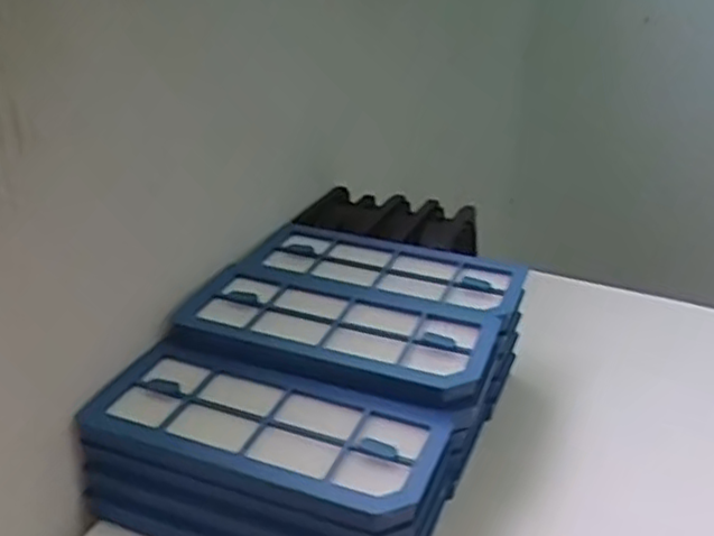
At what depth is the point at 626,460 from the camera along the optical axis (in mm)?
908

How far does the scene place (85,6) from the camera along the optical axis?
0.405 meters

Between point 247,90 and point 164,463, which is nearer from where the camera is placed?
point 164,463

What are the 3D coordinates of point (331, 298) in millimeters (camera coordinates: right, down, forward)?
(-18, 22, 548)

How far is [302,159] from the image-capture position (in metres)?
0.919

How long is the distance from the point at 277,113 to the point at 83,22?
50.0cm

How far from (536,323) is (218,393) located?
43.2 cm

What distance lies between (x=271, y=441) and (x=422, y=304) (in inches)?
5.88

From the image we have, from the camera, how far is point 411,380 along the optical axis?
1.520ft

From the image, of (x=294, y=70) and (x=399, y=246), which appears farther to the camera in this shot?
(x=294, y=70)

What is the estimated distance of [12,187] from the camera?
1.235 ft

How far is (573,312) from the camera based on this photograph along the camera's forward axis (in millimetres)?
787

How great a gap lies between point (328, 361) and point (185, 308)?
114mm

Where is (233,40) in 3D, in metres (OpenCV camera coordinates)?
(-0.142, -0.262, 0.887)

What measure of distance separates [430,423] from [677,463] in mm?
563

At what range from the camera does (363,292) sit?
0.544 meters

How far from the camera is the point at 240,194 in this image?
3.333ft

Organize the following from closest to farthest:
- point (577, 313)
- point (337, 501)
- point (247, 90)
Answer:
1. point (337, 501)
2. point (577, 313)
3. point (247, 90)

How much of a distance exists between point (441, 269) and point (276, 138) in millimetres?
389

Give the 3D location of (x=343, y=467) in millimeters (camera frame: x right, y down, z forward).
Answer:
(-8, 114, 438)

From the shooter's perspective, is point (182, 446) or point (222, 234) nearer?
point (182, 446)

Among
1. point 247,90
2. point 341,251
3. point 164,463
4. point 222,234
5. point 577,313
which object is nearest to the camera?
point 164,463

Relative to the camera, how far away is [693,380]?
0.792m
